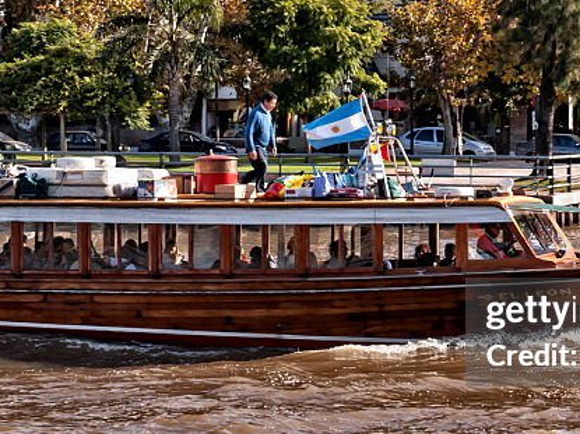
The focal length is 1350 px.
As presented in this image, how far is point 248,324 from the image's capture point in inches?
723

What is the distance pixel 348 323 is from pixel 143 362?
110 inches

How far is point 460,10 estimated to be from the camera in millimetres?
48521

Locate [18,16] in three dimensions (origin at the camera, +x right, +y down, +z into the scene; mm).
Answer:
(-10031, -7454, 49922)

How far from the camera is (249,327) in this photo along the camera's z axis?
60.3 ft

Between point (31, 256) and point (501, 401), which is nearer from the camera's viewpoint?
point (501, 401)

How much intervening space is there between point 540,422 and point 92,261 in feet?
23.5

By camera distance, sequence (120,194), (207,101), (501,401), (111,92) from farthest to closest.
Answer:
(207,101), (111,92), (120,194), (501,401)

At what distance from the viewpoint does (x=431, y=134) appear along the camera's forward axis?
53.2 metres

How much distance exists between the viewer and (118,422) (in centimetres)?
1491

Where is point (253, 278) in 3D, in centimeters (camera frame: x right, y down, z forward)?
(-49, 83, 1827)

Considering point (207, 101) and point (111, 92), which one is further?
point (207, 101)

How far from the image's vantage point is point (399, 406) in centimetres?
1552

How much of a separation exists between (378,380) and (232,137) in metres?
43.9

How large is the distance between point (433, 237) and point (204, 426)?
4.76 meters

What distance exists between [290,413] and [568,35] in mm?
23571

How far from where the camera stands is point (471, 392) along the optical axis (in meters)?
16.2

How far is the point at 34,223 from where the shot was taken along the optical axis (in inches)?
757

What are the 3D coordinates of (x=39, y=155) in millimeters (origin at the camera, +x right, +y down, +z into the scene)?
(-7118, -1756, 38510)

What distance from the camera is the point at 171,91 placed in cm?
4398

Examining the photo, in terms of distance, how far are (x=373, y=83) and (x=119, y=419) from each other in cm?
3275

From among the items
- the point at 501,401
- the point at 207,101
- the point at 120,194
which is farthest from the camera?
the point at 207,101

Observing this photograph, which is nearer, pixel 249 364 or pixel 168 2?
pixel 249 364
